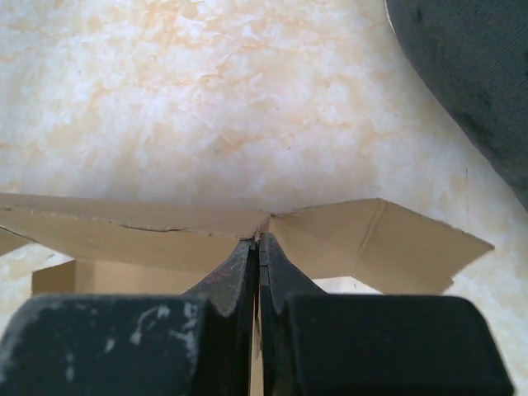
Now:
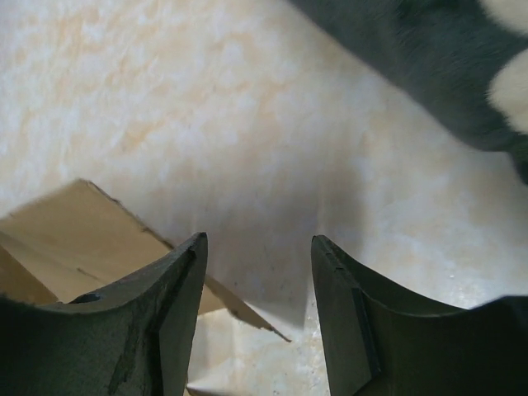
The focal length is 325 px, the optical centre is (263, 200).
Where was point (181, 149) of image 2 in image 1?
[279, 167]
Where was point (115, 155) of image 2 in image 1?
[206, 156]
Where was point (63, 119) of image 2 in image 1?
[145, 105]
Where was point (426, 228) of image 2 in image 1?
[481, 274]
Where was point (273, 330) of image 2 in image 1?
hidden
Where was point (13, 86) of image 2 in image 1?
[84, 54]
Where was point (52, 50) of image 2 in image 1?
[137, 31]
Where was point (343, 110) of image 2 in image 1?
[431, 169]
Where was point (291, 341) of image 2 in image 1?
hidden
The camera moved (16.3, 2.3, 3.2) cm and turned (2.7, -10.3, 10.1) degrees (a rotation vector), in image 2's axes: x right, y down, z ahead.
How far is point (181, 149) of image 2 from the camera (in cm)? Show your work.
In image 1: (279, 167)
Lens distortion: small
Corrected for the turn = (279, 167) rotated by (-2.7, 10.3, -10.1) degrees = (333, 174)
Shift in x = 333 - 181 = 152 px
Pixels from centre = 333 - 263 = 70 px
Depth = (focal length * move right - pixels from centre * move ahead) / shift = (325 * 16.3 - 70 * 3.2) / 152 = (5297.5 - 224) / 152 = 5073.5 / 152 = 33.4 cm
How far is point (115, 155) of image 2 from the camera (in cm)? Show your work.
In image 1: (206, 156)
Lens distortion: small
Corrected for the turn = (206, 156) rotated by (-2.7, 10.3, -10.1) degrees = (260, 177)
Shift in x = 260 - 115 = 145 px
Pixels from centre = 260 - 263 = -3 px
Depth = (focal length * move right - pixels from centre * move ahead) / shift = (325 * 16.3 - (-3) * 3.2) / 145 = (5297.5 - (-9.6)) / 145 = 5307.1 / 145 = 36.6 cm
